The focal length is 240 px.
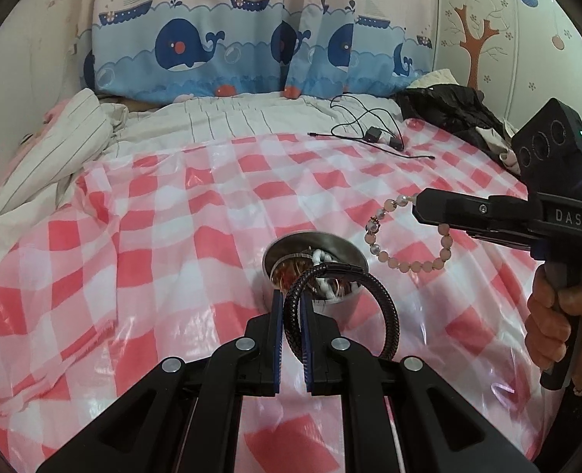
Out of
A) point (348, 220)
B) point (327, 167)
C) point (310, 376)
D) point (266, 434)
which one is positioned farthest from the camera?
point (327, 167)

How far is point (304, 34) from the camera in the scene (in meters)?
0.674

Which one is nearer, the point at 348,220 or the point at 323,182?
the point at 348,220

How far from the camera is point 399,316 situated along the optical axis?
21.3 centimetres

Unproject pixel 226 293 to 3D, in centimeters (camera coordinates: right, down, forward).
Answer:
(-5.7, 5.1, 20.4)

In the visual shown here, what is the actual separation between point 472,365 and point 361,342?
0.128m

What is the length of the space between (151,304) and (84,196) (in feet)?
0.841

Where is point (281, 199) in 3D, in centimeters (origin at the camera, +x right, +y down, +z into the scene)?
(-1.4, -5.5, 35.4)

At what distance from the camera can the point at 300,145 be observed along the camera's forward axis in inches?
20.94

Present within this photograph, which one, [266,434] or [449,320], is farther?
[449,320]

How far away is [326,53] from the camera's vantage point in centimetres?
74.6

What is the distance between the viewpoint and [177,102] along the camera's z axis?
71.3cm

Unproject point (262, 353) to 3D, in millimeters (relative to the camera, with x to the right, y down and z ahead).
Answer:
(-10, 42, 78)

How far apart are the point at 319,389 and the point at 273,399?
113 millimetres

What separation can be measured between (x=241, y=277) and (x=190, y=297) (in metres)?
0.065

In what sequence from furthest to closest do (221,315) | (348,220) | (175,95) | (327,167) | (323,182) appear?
(175,95), (327,167), (323,182), (348,220), (221,315)

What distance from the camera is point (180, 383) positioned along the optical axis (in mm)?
59

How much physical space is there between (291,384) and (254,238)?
0.178 meters

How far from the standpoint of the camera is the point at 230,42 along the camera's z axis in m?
0.710

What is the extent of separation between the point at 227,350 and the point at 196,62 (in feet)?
3.344

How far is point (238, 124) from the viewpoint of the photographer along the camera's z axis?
2.089 feet

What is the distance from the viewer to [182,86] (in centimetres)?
71.7

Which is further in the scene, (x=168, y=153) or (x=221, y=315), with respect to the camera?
(x=168, y=153)
